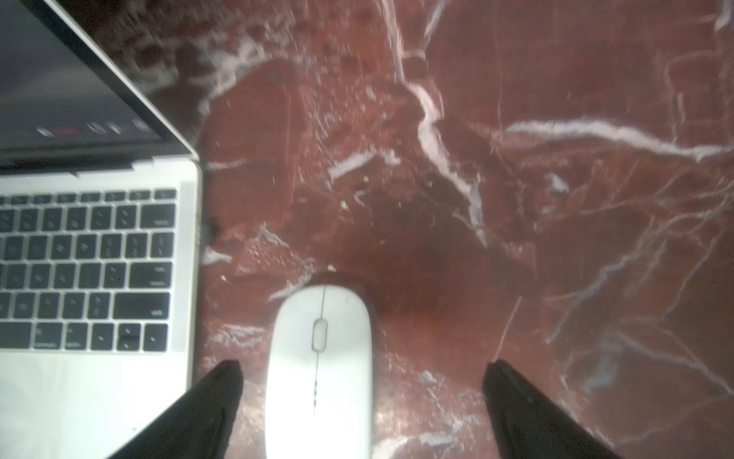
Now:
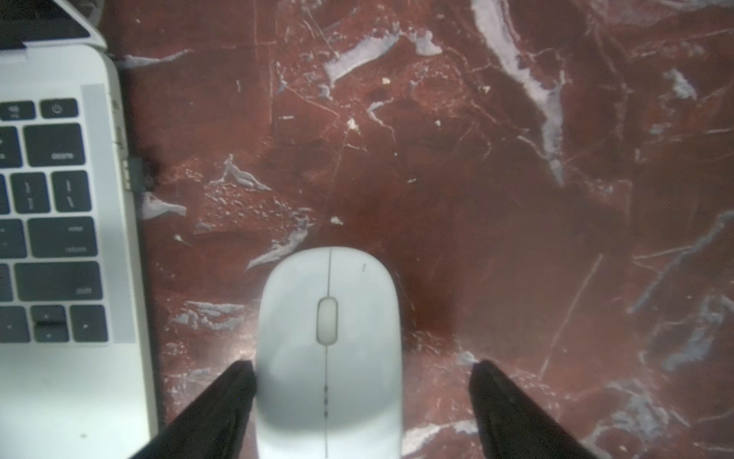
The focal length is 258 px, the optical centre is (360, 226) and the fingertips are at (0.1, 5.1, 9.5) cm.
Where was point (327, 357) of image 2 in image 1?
[318, 360]
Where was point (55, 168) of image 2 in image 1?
[155, 230]
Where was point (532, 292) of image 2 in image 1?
[472, 324]
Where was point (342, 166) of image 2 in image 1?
[336, 231]
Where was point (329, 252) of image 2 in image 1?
[324, 288]
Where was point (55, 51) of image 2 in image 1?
[169, 161]
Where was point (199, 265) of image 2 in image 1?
[235, 298]
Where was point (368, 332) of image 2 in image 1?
[349, 344]
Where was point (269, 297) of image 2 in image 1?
[280, 322]
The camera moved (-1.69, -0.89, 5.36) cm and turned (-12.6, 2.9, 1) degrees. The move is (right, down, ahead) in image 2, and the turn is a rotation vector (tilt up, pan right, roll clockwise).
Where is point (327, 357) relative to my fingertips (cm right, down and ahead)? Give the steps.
Match in image 1: (318, 360)
Lens distortion: small
Corrected for the turn = (318, 360) rotated by (12.6, -2.9, -1) degrees = (310, 296)
Disparity in y = 296 - 357 = -61 px
Pixels from centre = 296 - 226 = 70 px
Depth = (focal length * move down - pixels from centre * move ahead) / disparity = (258 * (-0.89) - 70 * 5.36) / (-61) = (-229.62 - 375.2) / (-61) = -604.82 / (-61) = 9.9 cm
Right of the camera ≈ -1.3 cm
Down from the camera ≈ 4.7 cm
Offset = (right, down, depth) - fingertips = (-1.3, 4.7, 9.9) - (0.1, 5.1, 9.5) = (-1.4, -0.4, 0.4) cm
If I closed now, would that point be between the fingertips? maybe
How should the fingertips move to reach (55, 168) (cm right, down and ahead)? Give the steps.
Match in image 1: (155, 230)
Lens distortion: small
Corrected for the turn = (155, 230) rotated by (12.6, -2.9, -1) degrees = (128, 175)
Disparity in x = 128 - 55 = 73 px
Pixels from centre = 128 - 360 = -232 px
Depth = (focal length * move right - pixels from centre * move ahead) / disparity = (258 * (-1.69) - (-232) * 5.36) / 73 = (-436.02 - (-1243.52)) / 73 = 807.5 / 73 = 11.1 cm
Right of the camera ≈ -13.2 cm
Down from the camera ≈ -2.3 cm
Offset = (right, down, depth) - fingertips = (-13.2, -2.3, 11.1) - (0.1, 5.1, 9.5) = (-13.3, -7.4, 1.6) cm
If I closed now, would that point be between the fingertips? no
